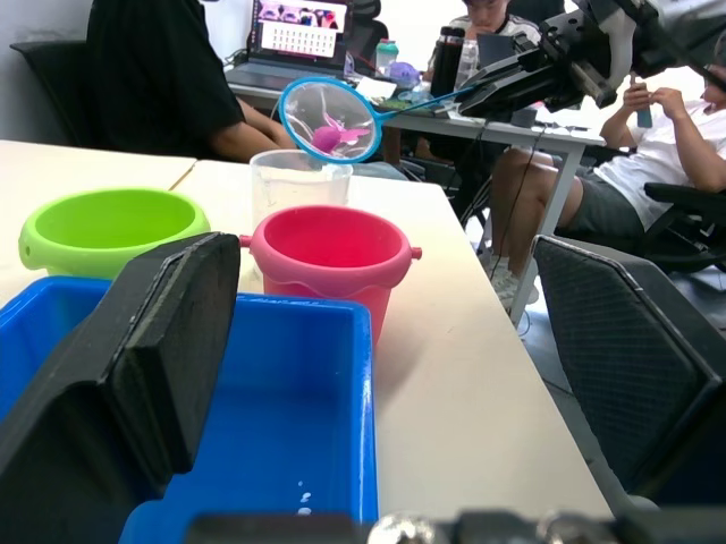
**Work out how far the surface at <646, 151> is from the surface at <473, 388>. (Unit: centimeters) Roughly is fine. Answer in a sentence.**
The direct distance between the surface at <646, 151> and the surface at <473, 388> works out to 142 cm.

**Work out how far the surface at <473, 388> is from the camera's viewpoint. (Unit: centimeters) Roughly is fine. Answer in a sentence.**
The camera is separated from the surface at <473, 388> by 33 cm.

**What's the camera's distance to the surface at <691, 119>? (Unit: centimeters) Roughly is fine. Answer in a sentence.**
Measured from the camera, the surface at <691, 119> is 124 cm away.

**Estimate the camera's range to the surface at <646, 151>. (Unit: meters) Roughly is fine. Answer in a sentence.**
From where the picture was taken, the surface at <646, 151> is about 1.39 m away.

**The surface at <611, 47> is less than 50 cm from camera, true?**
Yep.

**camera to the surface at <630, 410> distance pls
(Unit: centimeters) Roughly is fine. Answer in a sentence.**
The surface at <630, 410> is at a depth of 7 cm.

